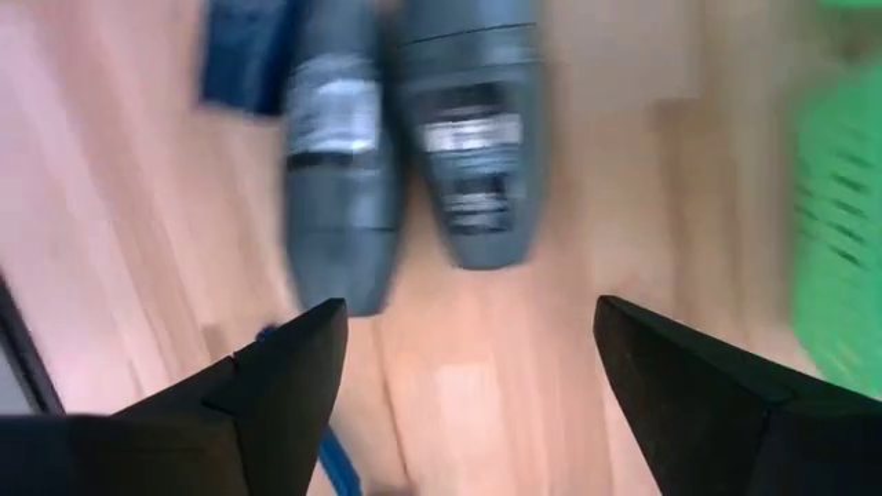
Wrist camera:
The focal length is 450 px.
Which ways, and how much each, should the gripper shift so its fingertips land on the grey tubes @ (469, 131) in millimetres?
left by 2, up by 41, forward by 38
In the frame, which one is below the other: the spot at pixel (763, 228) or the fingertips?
the fingertips
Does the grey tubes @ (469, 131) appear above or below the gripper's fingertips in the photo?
above
